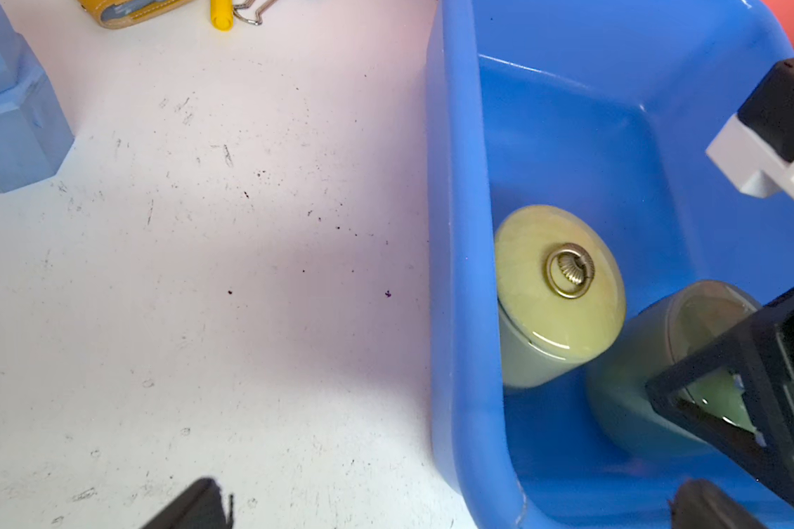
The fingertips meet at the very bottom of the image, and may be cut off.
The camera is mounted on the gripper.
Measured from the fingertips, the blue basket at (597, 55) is 16.7 inches away.
